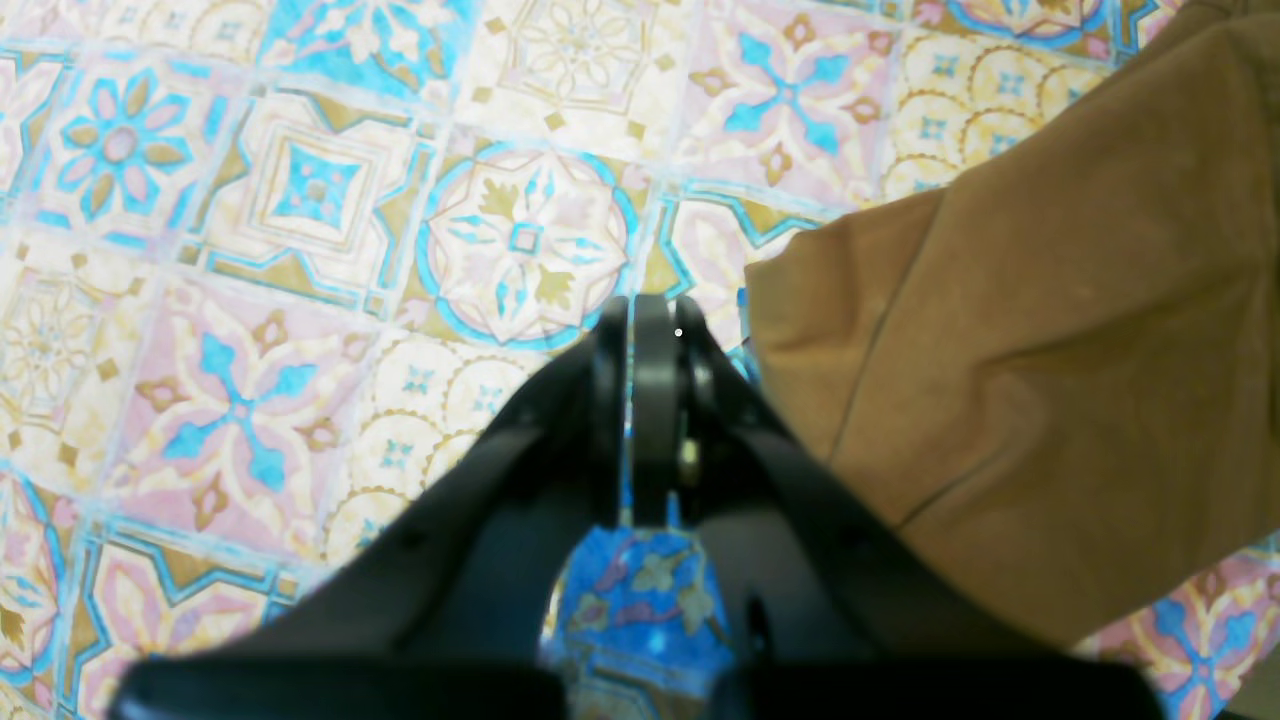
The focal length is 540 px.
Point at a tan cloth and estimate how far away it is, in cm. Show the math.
Pixel: (1015, 333)
Opposite edges: (999, 157), (1232, 551)
Apparent span = √((1232 - 999)² + (551 - 157)²) = 458 px
Actual span ≈ 14.7 cm
Distance from the camera = focal length × actual span / apparent span = 540 × 14.7 / 458 = 17.3 cm
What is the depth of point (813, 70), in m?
0.228
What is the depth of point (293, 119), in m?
0.227
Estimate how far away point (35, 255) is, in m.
0.218
